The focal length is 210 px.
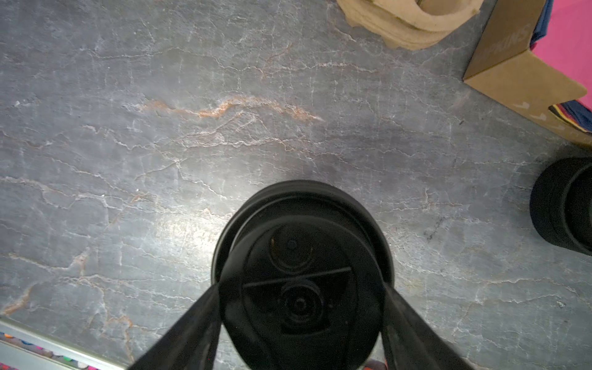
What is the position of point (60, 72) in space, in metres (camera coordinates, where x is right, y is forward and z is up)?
(-0.228, 0.198, 0.094)

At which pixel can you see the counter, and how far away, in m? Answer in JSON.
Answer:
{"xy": [160, 144], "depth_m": 0.204}

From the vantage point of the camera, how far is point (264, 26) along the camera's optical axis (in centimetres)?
20.1

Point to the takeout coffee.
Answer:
(301, 247)

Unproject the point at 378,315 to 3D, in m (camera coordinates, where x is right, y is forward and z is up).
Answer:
(0.032, 0.085, -0.052)

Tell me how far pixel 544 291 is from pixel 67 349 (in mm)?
510

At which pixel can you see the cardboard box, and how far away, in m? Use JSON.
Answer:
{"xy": [519, 73], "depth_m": 0.170}

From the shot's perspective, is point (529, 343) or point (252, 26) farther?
point (529, 343)

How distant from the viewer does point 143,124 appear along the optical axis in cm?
20.2

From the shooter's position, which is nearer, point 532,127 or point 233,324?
point 233,324

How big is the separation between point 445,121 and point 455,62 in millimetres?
55

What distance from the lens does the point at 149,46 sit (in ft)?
0.65

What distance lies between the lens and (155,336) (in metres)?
0.21

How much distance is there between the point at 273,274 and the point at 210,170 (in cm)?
14.9

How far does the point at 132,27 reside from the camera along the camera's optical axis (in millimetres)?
197

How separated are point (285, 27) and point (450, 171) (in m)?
0.21

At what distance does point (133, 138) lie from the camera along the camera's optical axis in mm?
203

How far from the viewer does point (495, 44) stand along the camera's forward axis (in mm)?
181

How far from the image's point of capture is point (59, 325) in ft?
0.69

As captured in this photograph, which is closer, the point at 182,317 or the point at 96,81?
the point at 182,317
